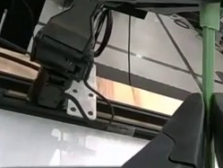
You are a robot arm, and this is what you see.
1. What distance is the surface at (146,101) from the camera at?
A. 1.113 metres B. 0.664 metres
B
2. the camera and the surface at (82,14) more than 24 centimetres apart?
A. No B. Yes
B
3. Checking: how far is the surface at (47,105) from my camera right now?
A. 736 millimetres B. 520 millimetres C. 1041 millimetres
B
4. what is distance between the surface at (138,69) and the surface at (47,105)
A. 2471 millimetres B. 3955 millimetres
A
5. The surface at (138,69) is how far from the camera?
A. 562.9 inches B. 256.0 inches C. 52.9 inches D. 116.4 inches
D
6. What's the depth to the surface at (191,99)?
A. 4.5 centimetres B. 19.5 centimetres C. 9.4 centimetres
C
